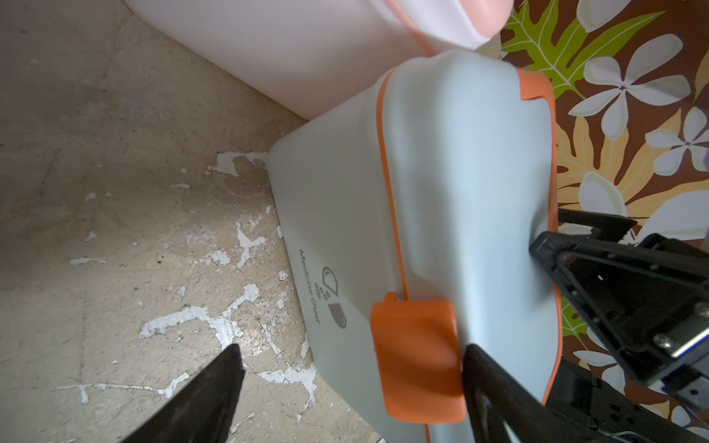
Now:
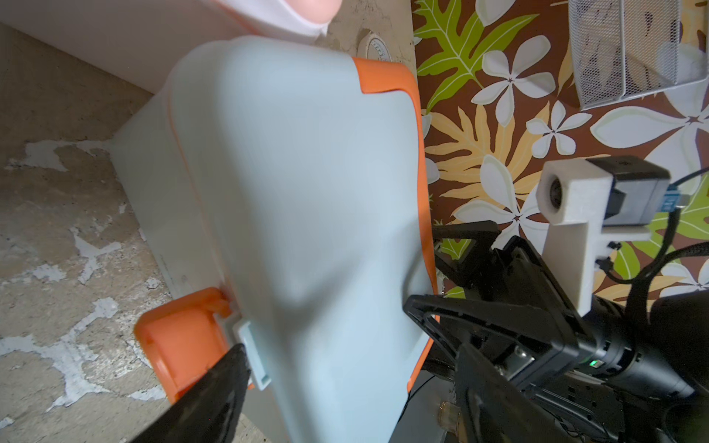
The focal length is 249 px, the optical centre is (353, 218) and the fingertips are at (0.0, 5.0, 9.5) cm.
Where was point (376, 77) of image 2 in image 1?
[528, 85]
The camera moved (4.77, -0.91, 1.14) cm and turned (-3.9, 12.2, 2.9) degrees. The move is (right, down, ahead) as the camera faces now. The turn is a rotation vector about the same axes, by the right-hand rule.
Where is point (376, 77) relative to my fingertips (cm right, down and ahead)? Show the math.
Same point in image 1: (528, 85)
Lens distortion: small
Corrected for the turn = (528, 85) rotated by (3.9, -12.2, -2.9) degrees = (457, 72)
Disparity in x = 457 - 376 = 81 px
Pixels from centre = 457 - 353 = 104 px
Depth = (focal length * move right - pixels from centre * move ahead) / disparity = (249 * 4.77 - 104 * 1.14) / 81 = (1187.73 - 118.56) / 81 = 1069.17 / 81 = 13.2 cm
Right of the camera ~ 1.2 cm
Down from the camera ~ -7.1 cm
Offset = (right, down, depth) - fingertips = (1.2, -7.1, 13.2) - (0.0, 5.0, 9.5) = (1.2, -12.1, 3.7) cm
Would closing now pinch that exact spot? no
